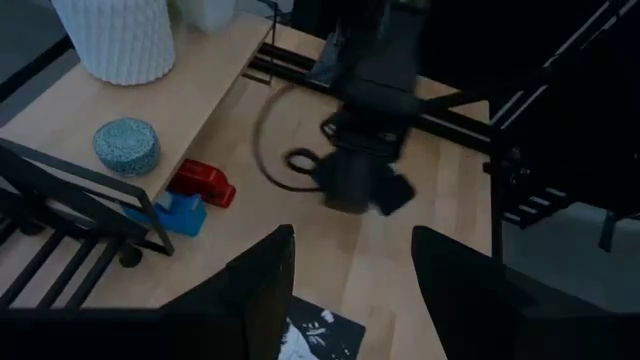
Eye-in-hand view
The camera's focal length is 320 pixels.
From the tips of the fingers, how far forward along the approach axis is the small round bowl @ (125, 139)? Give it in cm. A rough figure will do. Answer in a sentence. To be level with the small round bowl @ (125, 139), the gripper must still advance 24 cm.
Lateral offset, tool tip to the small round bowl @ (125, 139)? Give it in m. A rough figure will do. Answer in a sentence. The side offset from the fingertips to the small round bowl @ (125, 139) works out to 0.22 m to the left.
